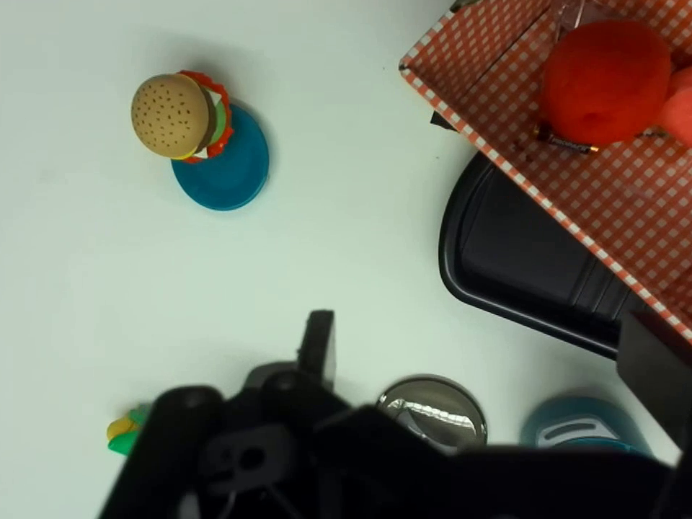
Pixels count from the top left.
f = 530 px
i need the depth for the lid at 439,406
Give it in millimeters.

About 508 mm

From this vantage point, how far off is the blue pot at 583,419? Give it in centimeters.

About 39.9 cm

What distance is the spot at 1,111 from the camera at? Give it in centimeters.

About 55.7 cm

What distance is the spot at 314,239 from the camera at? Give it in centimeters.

About 50.0 cm

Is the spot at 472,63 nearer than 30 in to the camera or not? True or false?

True

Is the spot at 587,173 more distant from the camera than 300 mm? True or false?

True

